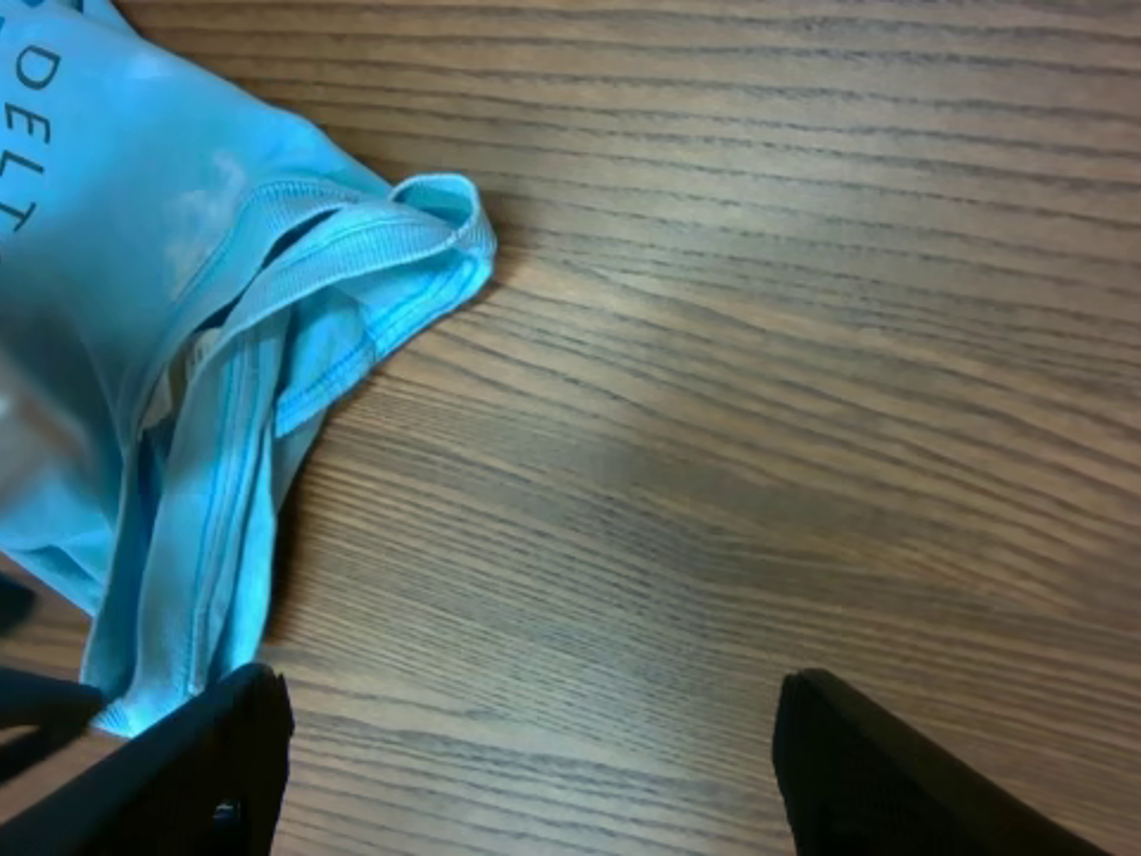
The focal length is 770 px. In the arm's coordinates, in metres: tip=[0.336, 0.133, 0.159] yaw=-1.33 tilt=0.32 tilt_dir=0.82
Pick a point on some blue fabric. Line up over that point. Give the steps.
Blue fabric: pixel (27, 167)
Going straight down, the gripper lands at: (622, 448)
Gap right in the picture ≈ -0.184 m
Gap up in the picture ≈ 0.090 m
Picture right, in the arm's axes = (cos(yaw), sin(yaw)) = (cos(-1.33), sin(-1.33)) = (0.238, -0.971)
Picture up, in the arm's axes = (-sin(yaw), cos(yaw)) = (0.971, 0.238)
Move = gap right * picture right + gap up * picture up = -0.184 * (0.238, -0.971) + 0.090 * (0.971, 0.238) = (0.044, 0.200) m
Target = tip + move = (0.336, 0.133) + (0.044, 0.200) = (0.380, 0.333) m
Length of the move = sqrt(0.044^2 + 0.200^2) = 0.205 m
Lined up already (within 0.02 m)? 0.205 >= 0.02, so no
